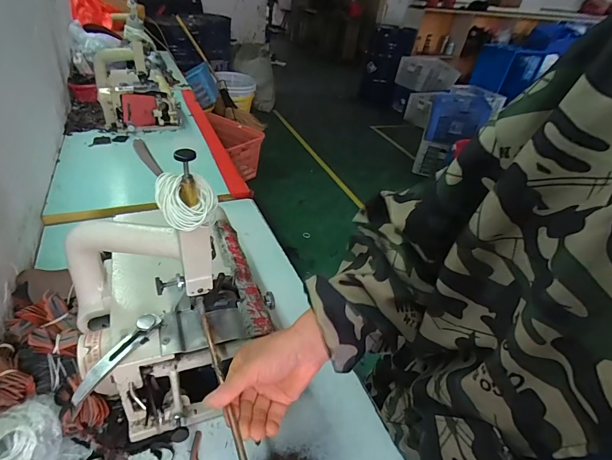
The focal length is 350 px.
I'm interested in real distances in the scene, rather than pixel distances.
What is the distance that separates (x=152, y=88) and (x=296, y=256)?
117.6 centimetres

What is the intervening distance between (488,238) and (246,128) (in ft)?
8.293

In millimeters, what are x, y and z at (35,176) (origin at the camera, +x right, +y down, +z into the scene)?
(-713, -142, 850)

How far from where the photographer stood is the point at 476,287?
31.1 centimetres

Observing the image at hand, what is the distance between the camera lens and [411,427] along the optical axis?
422 millimetres

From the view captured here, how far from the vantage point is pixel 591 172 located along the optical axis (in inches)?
9.35

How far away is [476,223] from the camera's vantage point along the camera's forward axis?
0.946 feet

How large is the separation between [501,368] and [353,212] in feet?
7.391

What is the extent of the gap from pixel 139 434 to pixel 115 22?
2.274 meters

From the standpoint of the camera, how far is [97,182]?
3.203 feet

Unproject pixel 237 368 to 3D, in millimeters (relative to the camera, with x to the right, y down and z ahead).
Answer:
(-74, 148, 364)

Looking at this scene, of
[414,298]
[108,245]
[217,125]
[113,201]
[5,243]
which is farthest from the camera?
[217,125]

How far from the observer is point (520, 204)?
266mm

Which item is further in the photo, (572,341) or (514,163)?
(514,163)

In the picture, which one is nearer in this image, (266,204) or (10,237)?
(10,237)

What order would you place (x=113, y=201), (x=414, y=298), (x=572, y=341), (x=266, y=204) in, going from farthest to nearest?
(x=266, y=204) → (x=113, y=201) → (x=414, y=298) → (x=572, y=341)

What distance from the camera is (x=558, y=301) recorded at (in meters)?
0.223

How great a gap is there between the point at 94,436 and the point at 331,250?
177.3cm

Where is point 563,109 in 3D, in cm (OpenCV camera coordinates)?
(15.5, -7.3, 23.4)

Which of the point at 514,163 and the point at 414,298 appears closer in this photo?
the point at 514,163

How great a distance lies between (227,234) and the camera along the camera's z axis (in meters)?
0.627

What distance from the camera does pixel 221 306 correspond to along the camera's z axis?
48.7 centimetres

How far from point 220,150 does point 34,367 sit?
94.7 cm
